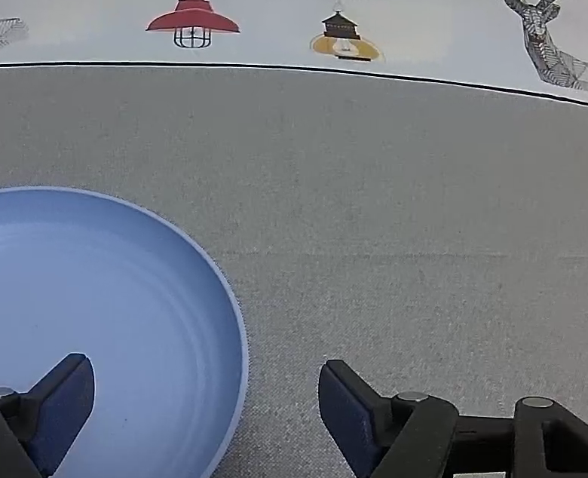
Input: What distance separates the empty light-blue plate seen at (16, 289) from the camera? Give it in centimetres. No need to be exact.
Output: Around 25 centimetres.
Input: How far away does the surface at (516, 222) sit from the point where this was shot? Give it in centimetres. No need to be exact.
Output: Around 35 centimetres.
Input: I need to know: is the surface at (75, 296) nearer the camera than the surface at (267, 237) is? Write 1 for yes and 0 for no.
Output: 1
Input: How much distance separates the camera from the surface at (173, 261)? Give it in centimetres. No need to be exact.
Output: Around 26 centimetres.
